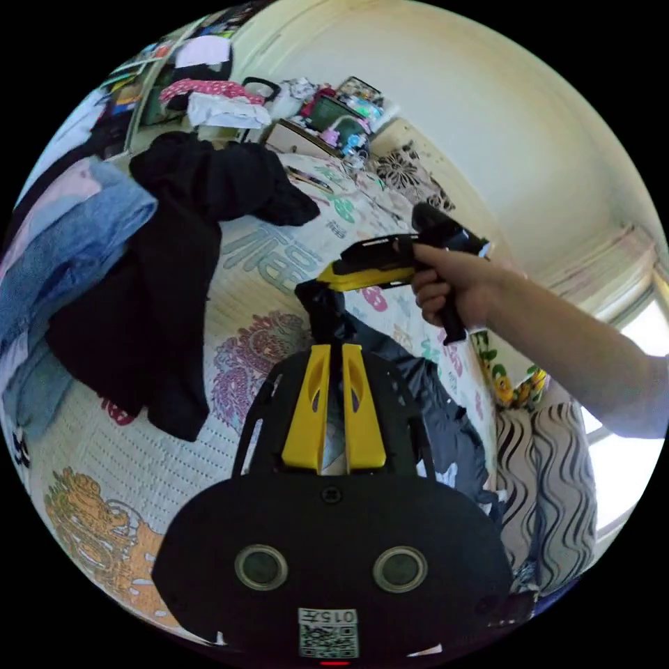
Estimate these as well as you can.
Prompt: Report the depth value at the point at 454,372. (in cm)
Response: 62.8 cm

Prompt: Nearer to camera: the black t-shirt at pixel 444,419, or the point at 309,254?
Response: the point at 309,254

Prompt: What's the distance to the point at 322,175 from the camera position in cm?
Response: 70.1 cm

Prompt: How far is the point at 278,273 from where the picture was taken in cm?
Response: 32.5 cm

Prompt: Has the point at 330,204 got more than 20 cm of space between it and the camera? (yes/no)
Response: yes

Prompt: How far apart, point to point, are the black t-shirt at pixel 444,419 and the point at 218,343 in cm?
Response: 54.4 cm

Prompt: camera to the point at 218,343 distance pls
(in cm)
Response: 22.2 cm

Prompt: How far is the point at 454,372 to the point at 278,273 in cm?
Response: 64.9 cm

